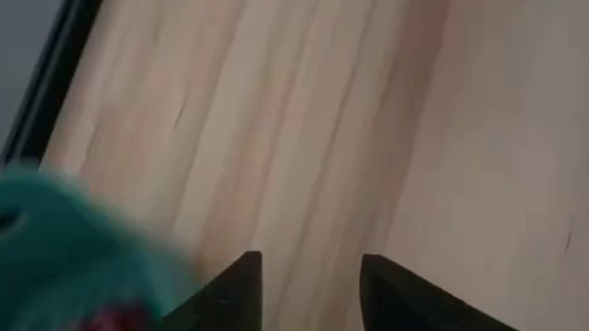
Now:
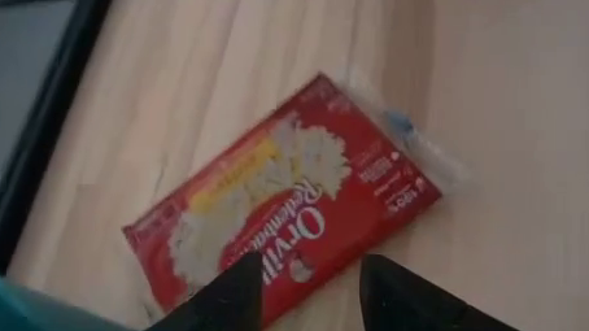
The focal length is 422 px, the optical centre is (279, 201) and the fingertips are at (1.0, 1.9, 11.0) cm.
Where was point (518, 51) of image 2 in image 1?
[524, 34]
